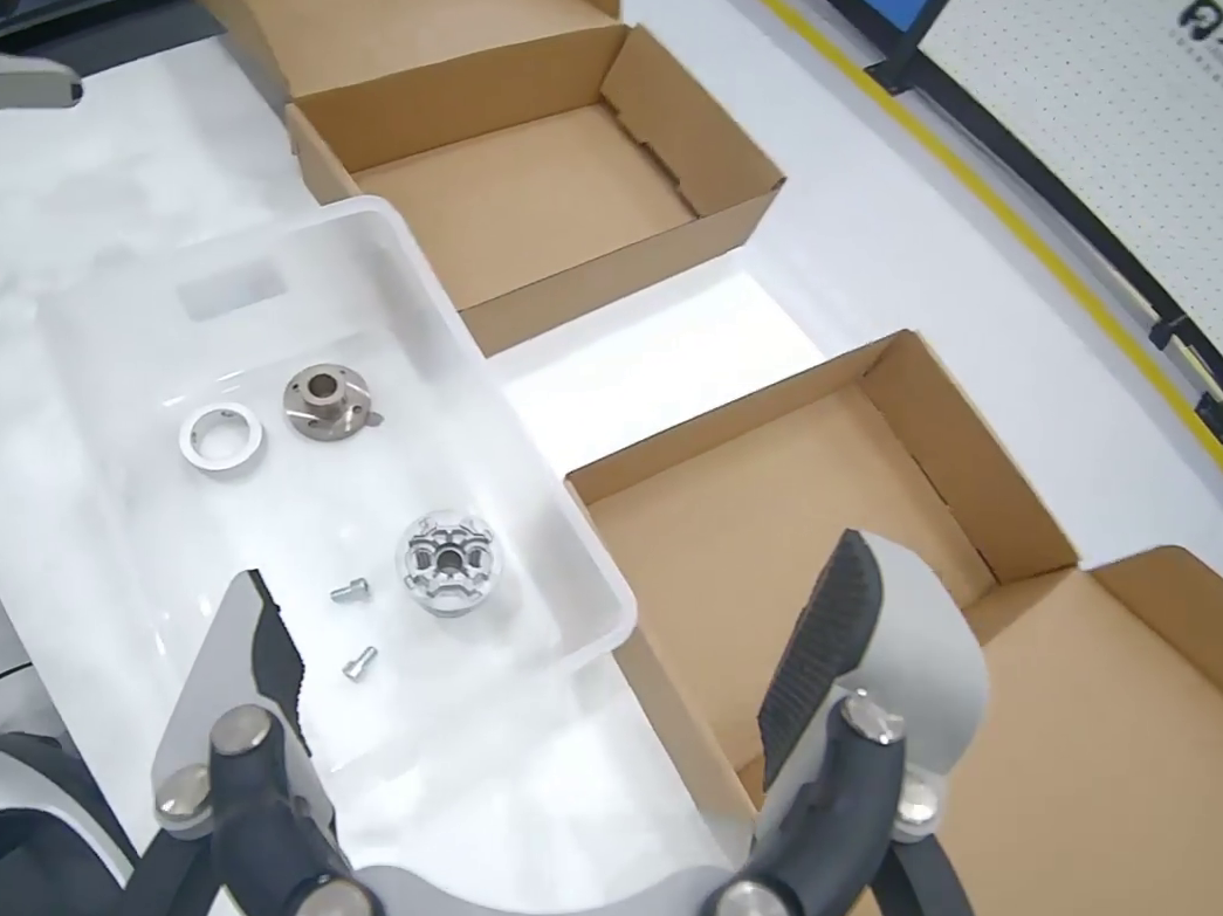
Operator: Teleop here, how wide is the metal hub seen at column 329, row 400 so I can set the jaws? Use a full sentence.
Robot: The width of the metal hub seen at column 329, row 400 is 5.5 cm.
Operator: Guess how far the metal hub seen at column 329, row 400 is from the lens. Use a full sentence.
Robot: Relative to the camera, the metal hub seen at column 329, row 400 sits at a depth of 35.9 cm.
